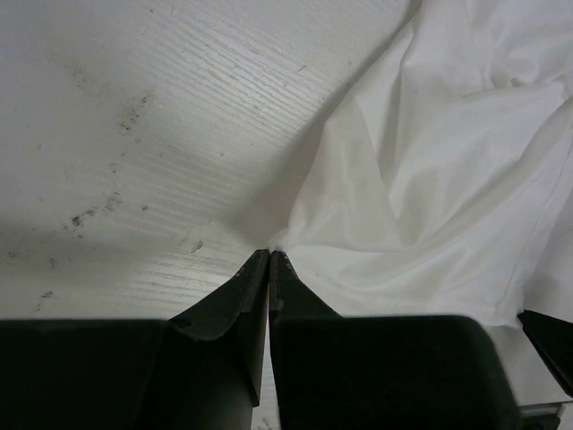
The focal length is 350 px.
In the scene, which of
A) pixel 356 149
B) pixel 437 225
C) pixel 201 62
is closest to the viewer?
pixel 201 62

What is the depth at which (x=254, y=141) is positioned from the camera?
169 mm

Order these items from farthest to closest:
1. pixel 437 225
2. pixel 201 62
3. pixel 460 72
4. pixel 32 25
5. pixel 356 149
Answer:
pixel 437 225 > pixel 460 72 > pixel 356 149 > pixel 201 62 > pixel 32 25

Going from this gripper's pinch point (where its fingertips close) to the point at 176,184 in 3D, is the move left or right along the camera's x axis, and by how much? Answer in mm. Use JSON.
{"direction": "left", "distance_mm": 42}

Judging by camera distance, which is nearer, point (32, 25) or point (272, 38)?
point (32, 25)

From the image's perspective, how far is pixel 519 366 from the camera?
15.53 inches

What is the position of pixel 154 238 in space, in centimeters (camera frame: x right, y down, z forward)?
(-5.7, 0.9, 15.9)

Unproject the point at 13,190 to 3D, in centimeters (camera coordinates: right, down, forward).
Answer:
(-9.9, -1.1, 12.9)

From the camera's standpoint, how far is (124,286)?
0.159 m

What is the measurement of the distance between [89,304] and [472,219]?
0.262 meters

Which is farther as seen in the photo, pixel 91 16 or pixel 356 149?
pixel 356 149

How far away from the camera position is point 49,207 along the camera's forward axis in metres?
0.136

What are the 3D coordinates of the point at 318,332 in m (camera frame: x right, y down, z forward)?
(0.004, 0.011, 0.033)

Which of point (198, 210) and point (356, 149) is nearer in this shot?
point (198, 210)

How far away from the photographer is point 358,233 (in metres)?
0.208

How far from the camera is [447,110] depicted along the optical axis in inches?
8.69

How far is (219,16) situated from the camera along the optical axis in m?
0.146

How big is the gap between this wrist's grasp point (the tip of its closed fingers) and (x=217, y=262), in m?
0.040

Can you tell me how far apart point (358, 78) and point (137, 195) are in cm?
12.8

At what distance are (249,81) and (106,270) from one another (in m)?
0.106

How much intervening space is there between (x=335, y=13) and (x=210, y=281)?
14.7cm

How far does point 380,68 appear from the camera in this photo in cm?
19.1

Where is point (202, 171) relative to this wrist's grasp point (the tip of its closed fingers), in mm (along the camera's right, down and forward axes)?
(-31, -39, 12)

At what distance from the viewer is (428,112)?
8.42 inches

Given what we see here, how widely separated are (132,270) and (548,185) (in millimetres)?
354

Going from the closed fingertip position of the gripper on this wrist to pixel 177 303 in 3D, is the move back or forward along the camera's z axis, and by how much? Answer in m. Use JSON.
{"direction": "forward", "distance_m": 0.025}

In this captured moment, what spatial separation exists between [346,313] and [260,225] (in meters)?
0.095
